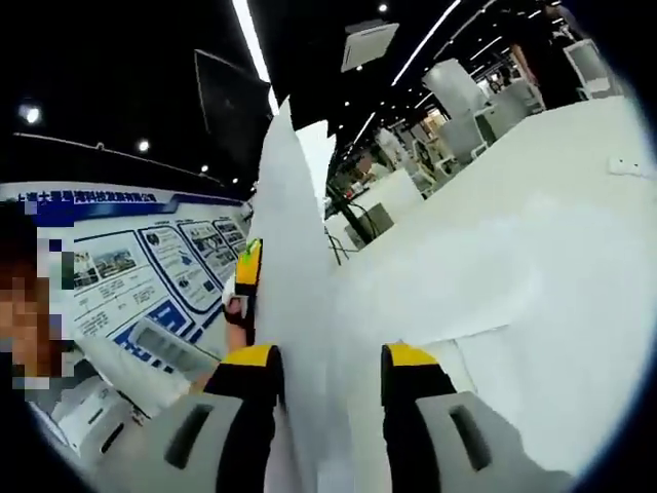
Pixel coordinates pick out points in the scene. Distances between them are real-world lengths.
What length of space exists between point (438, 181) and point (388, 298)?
223.9cm

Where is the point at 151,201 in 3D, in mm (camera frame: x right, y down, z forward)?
(-2167, -581, 1932)

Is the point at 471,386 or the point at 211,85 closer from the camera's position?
the point at 471,386

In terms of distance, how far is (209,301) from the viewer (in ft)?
6.77

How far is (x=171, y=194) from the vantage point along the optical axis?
8.178 ft

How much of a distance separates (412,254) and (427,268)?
0.07m

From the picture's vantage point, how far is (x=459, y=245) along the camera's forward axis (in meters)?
0.24

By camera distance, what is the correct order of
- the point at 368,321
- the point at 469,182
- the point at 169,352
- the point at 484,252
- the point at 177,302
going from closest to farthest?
1. the point at 484,252
2. the point at 368,321
3. the point at 469,182
4. the point at 169,352
5. the point at 177,302

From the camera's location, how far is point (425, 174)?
6.986 ft

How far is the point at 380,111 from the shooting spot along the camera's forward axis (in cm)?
512.4

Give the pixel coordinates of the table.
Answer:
(535, 226)

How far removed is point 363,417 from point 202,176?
175.30 inches

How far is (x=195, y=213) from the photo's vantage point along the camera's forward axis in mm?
2910

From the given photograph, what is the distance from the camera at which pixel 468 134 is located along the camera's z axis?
5.090ft

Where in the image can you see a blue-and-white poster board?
(132, 277)

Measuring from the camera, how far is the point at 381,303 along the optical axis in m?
0.26

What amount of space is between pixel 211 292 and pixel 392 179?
227.5cm

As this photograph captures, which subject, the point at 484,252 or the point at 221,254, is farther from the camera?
the point at 221,254

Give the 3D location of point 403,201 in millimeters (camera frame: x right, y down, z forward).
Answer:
(693, -441, 1886)
